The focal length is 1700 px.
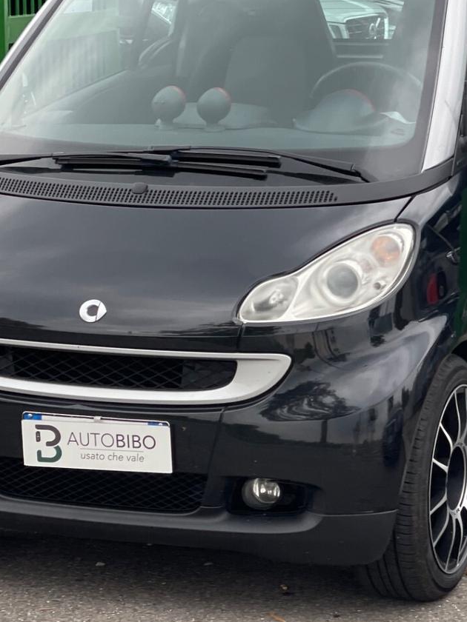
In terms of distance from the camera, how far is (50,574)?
4395 millimetres

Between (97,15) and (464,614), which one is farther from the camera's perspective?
(97,15)

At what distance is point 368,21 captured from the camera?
15.3 ft

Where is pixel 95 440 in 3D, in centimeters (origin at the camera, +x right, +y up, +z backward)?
(-31, -29, -389)

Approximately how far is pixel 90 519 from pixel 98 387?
0.32 meters

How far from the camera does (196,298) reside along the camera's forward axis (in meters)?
3.88

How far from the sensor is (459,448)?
13.8 feet

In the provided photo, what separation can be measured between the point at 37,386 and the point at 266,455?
565 mm

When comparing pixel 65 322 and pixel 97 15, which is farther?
pixel 97 15

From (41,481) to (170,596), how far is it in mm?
476

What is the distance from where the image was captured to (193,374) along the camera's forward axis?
12.7 ft

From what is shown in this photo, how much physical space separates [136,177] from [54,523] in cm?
90

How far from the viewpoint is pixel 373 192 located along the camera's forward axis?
4.11 m

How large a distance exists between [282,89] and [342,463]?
3.93 ft

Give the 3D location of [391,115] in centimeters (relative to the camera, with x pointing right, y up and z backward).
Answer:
(41, 51, -436)

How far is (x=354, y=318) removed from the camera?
12.7 feet

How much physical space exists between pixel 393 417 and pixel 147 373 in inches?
22.4

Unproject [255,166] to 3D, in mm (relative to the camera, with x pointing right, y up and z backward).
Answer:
(55, 362, -4244)

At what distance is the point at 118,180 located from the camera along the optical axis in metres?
4.29

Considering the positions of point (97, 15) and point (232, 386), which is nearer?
point (232, 386)

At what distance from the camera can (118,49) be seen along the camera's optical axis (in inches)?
190
